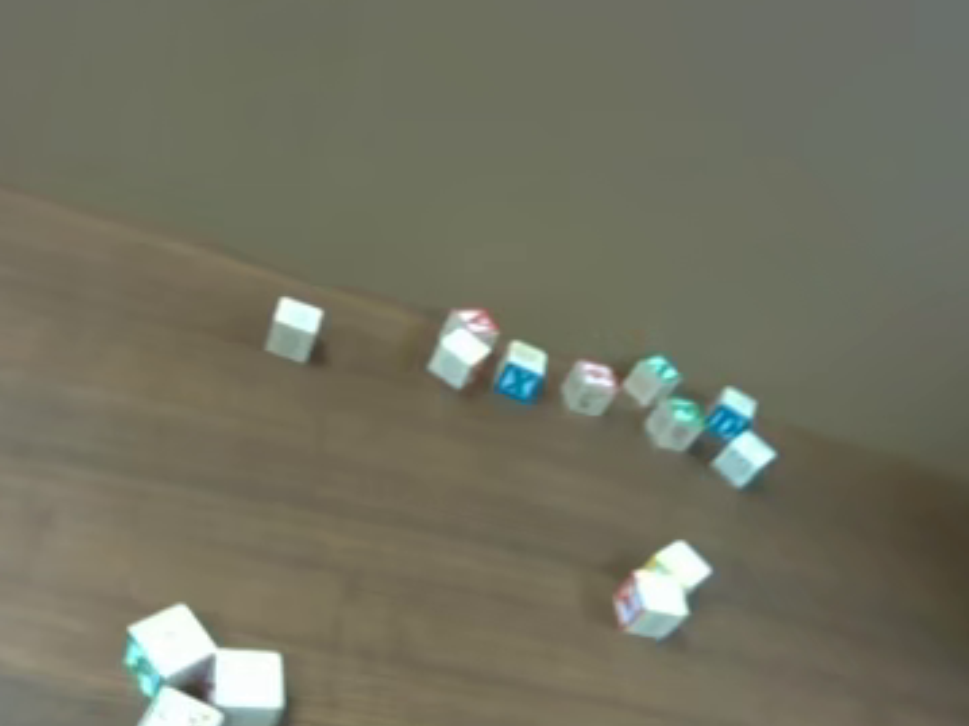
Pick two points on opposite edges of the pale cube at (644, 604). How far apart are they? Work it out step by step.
Physical size ≈ 4.2 cm
Endpoints: (616, 604), (686, 604)
Size in the image = 686 - 616 = 70 px
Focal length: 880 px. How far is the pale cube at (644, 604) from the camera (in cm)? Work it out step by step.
Depth = focal length * physical size / size in the image = 880 * 4.2 / 70 = 52.8 cm
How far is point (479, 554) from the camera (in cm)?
54.9
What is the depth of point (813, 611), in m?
0.627
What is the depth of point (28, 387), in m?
0.515
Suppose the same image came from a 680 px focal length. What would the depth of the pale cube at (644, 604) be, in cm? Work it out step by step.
Depth = focal length * physical size / size in the image = 680 * 4.2 / 70 = 40.8 cm
